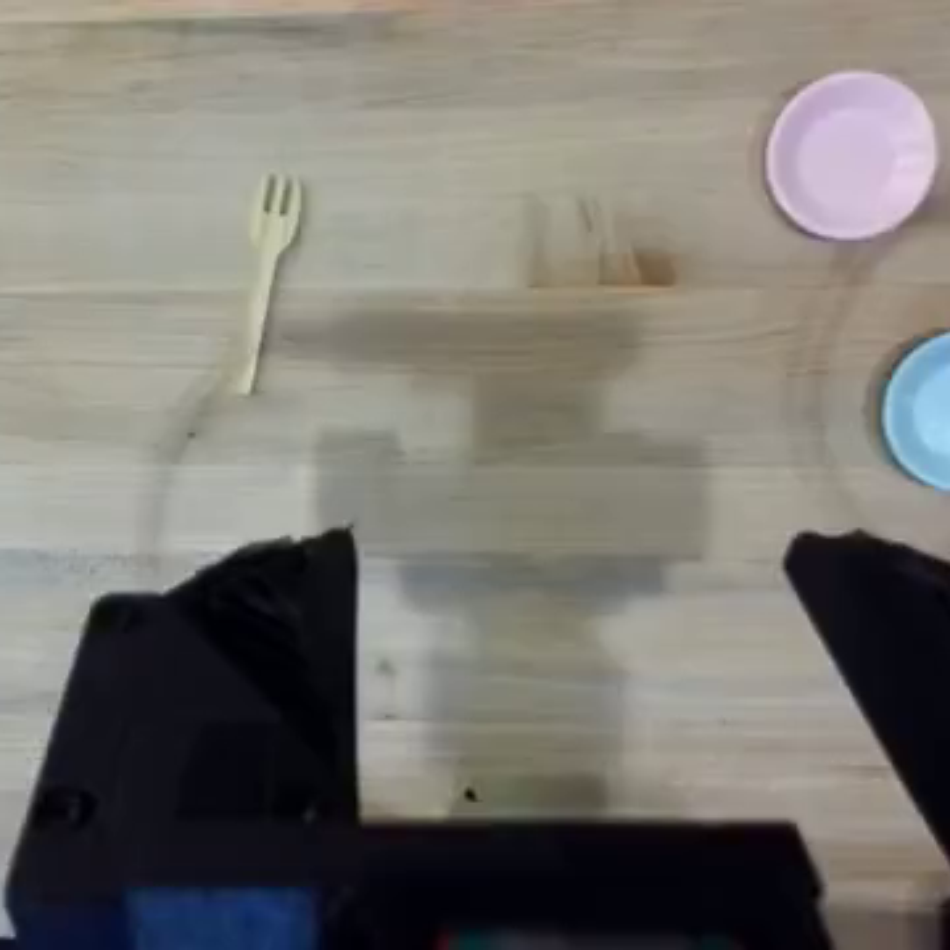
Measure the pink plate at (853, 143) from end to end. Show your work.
Physical size ≈ 7.9 cm
Endpoints: (766, 155), (935, 155)
Size in pixels = 935 - 766 = 169 px
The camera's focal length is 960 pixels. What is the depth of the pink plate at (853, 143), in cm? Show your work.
Depth = focal length × physical size / size in pixels = 960 × 7.9 / 169 = 44.9 cm
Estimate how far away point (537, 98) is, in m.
0.480
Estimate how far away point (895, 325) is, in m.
0.477
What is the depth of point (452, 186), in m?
0.486
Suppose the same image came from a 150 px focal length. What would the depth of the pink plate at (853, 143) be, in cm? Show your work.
Depth = focal length × physical size / size in pixels = 150 × 7.9 / 169 = 7.0 cm
